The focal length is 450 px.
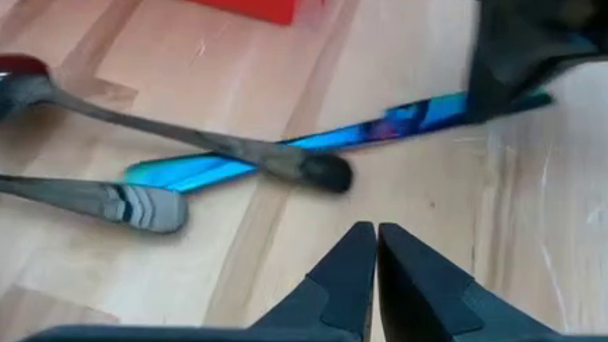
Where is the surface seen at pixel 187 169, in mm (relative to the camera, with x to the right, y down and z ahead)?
(-51, -1, 206)

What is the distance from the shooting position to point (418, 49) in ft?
0.866

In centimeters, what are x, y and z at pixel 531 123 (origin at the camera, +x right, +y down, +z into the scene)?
(12.6, -2.6, 24.2)

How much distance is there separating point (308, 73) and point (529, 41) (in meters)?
0.111

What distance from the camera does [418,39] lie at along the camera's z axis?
26.8 cm

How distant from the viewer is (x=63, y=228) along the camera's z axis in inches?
7.56

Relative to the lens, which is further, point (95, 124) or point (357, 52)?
point (357, 52)

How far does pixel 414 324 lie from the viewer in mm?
72

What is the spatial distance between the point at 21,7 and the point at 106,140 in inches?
4.12

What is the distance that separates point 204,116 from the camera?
0.226 meters

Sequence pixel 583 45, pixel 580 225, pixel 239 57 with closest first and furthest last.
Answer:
pixel 583 45 < pixel 580 225 < pixel 239 57

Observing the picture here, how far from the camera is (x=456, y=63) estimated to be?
260 millimetres

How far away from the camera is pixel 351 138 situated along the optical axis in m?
0.224

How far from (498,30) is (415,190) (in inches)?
3.32

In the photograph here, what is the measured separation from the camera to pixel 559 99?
25.3 centimetres

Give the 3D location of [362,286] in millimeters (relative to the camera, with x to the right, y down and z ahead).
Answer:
(9, 18, 71)

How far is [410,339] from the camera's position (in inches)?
2.93

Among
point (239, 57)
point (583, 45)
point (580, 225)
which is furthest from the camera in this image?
point (239, 57)

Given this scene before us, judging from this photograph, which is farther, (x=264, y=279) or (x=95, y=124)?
(x=95, y=124)

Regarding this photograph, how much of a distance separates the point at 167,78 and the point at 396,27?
0.137 metres

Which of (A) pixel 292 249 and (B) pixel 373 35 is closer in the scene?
(A) pixel 292 249

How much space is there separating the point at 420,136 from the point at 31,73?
0.186m

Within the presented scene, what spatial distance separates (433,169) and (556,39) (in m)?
0.079
